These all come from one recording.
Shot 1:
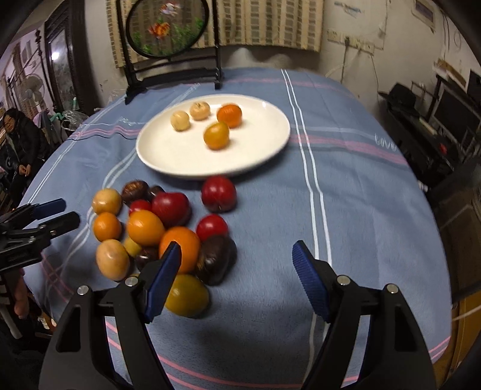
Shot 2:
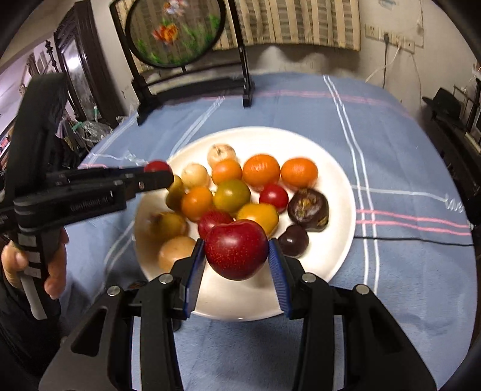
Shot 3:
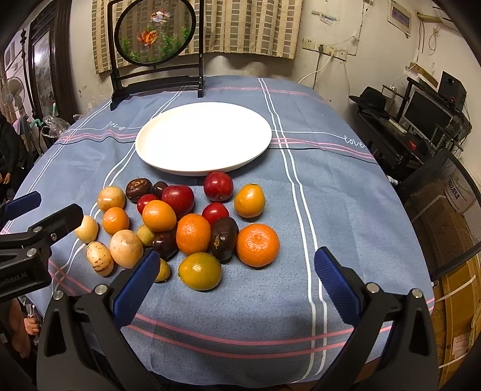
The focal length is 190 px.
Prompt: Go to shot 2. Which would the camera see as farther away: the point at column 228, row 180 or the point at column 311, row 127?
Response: The point at column 311, row 127

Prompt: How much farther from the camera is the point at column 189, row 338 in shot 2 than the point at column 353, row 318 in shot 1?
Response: 8.9 cm

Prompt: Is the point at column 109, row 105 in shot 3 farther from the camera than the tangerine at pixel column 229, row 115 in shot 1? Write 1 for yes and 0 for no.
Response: 1

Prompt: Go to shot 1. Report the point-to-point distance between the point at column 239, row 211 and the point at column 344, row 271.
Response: 13.2 cm

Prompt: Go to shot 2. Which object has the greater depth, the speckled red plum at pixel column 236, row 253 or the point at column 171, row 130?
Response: The point at column 171, row 130

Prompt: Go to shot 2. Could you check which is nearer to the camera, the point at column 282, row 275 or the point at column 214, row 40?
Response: The point at column 282, row 275

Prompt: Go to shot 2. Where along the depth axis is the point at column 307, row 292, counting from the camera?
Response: 6.8 cm

